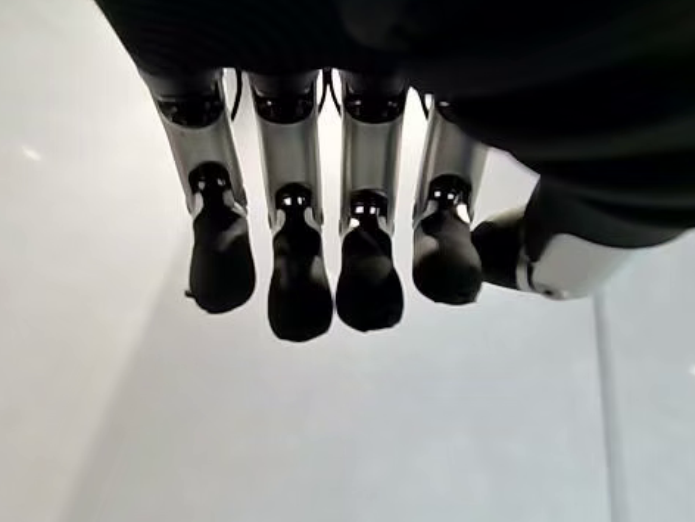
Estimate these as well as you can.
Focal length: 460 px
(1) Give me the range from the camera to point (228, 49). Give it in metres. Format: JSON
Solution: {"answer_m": 0.063}
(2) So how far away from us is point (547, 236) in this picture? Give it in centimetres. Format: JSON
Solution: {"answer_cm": 7.9}
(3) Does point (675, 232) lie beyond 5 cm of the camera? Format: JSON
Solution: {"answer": true}
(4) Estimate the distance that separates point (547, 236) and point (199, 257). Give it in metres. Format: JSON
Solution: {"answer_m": 0.075}
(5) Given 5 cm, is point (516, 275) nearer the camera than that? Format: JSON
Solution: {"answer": false}
